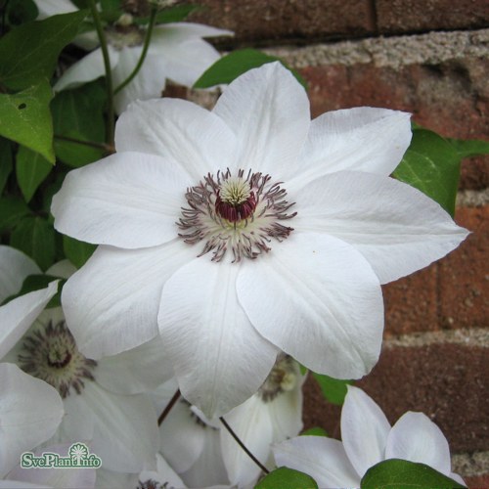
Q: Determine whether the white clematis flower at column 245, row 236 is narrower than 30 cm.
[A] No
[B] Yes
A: B
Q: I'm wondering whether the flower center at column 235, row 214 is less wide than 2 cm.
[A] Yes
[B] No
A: B
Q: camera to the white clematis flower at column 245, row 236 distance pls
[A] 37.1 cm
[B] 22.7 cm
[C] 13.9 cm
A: A
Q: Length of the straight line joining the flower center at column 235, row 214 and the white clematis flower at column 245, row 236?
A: 1.0 cm.
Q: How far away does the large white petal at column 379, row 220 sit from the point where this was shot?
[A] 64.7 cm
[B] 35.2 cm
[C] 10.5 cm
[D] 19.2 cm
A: B
